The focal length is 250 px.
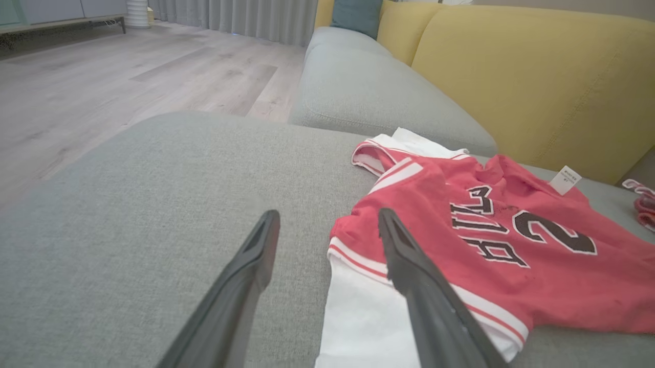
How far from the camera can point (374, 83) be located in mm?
749

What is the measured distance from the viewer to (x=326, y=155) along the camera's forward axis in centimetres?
33.8

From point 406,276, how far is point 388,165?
23.6 cm

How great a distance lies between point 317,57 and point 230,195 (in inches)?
39.23

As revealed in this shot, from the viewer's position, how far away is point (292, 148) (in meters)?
0.342

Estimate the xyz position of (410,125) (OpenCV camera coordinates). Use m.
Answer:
(0.202, -0.171, 0.609)

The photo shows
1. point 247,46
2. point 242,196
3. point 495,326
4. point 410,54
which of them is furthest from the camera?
point 247,46

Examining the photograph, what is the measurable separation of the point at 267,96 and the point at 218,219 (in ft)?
4.941

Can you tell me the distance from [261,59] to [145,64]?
0.988 metres

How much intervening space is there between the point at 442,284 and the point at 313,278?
135 mm

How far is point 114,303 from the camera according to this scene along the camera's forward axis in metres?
0.156

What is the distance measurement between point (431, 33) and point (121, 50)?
2150mm

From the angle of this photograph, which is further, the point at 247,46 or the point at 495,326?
the point at 247,46

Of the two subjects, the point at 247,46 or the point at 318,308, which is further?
the point at 247,46

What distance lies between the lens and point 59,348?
0.436 ft

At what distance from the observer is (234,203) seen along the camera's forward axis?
237 mm

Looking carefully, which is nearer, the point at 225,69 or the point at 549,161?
the point at 549,161

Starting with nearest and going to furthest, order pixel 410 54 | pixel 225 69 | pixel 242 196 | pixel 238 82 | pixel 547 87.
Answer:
1. pixel 242 196
2. pixel 547 87
3. pixel 410 54
4. pixel 238 82
5. pixel 225 69

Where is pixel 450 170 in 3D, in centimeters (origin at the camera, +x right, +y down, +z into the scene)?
(16.1, -3.2, 32.5)

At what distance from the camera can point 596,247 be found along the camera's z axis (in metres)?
0.238

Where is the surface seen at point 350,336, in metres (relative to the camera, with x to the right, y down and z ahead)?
(0.015, 0.092, 0.161)

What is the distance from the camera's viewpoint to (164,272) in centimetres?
17.7

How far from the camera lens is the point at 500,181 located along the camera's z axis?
0.946 feet
